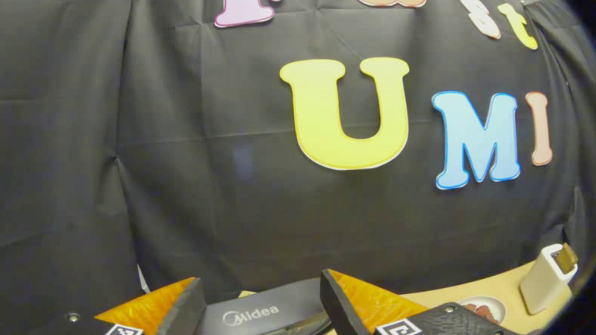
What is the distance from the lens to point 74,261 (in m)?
0.40

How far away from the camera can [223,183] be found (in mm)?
625

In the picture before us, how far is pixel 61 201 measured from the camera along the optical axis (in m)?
0.39

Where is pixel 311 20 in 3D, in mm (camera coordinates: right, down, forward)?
(58, -479, 579)

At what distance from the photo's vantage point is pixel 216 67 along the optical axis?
58.5cm

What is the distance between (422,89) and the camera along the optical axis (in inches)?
22.23

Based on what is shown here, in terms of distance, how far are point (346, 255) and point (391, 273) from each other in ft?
0.58

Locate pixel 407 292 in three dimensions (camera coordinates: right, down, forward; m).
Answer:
(0.390, 0.474, 0.654)

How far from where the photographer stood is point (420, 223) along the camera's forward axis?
0.61m

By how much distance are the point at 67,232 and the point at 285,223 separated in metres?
0.61

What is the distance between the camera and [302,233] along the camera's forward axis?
2.044ft

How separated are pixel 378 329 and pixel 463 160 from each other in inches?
26.98

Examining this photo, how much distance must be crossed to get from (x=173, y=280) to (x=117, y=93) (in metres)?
0.73

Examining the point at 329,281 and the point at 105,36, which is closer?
the point at 329,281

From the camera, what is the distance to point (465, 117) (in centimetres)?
55.4

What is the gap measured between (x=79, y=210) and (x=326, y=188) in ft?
2.22

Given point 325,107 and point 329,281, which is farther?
point 325,107

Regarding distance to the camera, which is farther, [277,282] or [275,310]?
[277,282]

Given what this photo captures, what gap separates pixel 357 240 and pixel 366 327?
1.882 ft

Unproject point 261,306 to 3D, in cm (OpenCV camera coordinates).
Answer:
(-2.1, 10.8, 13.9)

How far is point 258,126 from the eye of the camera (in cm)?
60.3
